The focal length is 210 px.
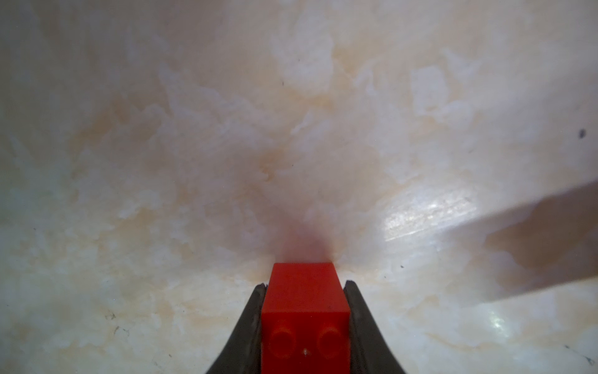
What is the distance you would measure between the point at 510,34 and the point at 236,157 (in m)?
0.119

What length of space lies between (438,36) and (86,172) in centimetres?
18.8

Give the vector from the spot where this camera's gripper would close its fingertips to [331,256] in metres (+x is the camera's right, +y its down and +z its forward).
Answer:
(0.016, -0.012, 0.016)

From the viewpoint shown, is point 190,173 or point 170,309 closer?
point 190,173

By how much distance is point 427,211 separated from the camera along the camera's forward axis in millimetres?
97

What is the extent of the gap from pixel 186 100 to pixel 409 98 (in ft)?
0.331

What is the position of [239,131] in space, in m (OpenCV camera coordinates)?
(-0.029, -0.021, 0.101)

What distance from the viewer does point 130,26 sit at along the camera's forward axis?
0.095 meters

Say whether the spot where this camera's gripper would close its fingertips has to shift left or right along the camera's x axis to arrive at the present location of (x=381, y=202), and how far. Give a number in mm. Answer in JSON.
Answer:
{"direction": "right", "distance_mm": 38}

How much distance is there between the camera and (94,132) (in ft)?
0.371

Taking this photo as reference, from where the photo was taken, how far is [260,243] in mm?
116

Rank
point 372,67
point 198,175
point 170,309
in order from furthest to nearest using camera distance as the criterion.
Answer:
point 170,309 > point 198,175 > point 372,67

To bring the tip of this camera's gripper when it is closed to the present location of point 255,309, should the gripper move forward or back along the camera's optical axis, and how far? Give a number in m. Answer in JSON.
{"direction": "back", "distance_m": 0.018}

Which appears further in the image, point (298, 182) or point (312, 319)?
point (298, 182)

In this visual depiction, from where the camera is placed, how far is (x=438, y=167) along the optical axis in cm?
9.1

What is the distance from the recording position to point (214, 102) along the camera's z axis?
99 mm

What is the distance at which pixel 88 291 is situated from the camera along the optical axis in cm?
14.8

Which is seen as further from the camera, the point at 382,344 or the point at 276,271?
the point at 276,271

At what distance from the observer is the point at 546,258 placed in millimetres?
95

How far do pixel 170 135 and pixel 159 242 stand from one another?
63mm

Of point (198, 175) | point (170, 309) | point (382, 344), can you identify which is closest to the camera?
point (382, 344)

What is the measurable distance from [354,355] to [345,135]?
0.255 ft

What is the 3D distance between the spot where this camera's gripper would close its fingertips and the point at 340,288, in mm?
19

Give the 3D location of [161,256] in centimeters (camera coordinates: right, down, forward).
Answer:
(-8.6, 4.5, 12.9)

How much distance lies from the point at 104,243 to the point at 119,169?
5.3cm

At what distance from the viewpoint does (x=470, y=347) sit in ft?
0.371

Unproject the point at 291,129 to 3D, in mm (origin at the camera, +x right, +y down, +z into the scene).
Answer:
(-4, -21, 97)
